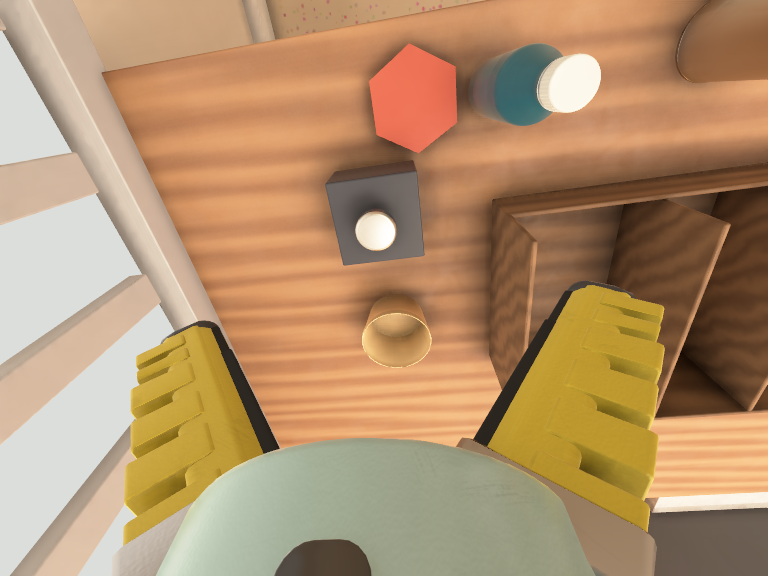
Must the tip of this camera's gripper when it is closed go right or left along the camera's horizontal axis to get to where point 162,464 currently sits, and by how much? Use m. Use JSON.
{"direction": "left", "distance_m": 0.045}

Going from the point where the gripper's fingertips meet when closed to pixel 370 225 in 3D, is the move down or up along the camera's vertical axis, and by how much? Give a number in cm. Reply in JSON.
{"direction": "up", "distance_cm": 7.6}

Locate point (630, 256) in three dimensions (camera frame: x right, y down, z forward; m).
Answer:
(0.281, -0.036, 0.378)

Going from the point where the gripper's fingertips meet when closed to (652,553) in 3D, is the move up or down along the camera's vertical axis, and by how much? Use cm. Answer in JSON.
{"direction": "down", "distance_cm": 1.6}

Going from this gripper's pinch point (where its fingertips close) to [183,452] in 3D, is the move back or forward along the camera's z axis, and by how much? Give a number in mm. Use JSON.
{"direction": "back", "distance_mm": 51}

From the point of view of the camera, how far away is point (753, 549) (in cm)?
113.5

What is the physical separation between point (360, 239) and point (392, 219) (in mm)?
36

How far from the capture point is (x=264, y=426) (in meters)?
0.073

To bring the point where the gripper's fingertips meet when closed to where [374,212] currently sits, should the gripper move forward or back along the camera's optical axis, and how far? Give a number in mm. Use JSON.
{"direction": "forward", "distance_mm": 187}

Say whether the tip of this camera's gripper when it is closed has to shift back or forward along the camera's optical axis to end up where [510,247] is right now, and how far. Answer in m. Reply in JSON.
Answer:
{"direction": "forward", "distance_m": 0.216}

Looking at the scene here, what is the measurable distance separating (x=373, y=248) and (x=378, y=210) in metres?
0.037

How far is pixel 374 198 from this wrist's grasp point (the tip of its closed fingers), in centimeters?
23.5

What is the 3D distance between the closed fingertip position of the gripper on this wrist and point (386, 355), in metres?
0.347

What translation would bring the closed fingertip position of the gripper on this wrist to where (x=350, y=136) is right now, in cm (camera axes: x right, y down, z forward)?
(-3.7, -17.9, 23.7)

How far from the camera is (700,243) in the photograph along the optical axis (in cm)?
28.5

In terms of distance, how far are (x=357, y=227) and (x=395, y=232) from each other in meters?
0.036

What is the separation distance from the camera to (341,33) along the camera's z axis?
0.310 metres

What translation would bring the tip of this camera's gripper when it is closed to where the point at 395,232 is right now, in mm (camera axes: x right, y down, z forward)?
(9, -70, 196)

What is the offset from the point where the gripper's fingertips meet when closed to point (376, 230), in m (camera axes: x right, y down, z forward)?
(-0.009, -0.072, 0.195)

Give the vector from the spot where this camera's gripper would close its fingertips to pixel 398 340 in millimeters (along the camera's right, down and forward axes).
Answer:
(19, 59, 363)
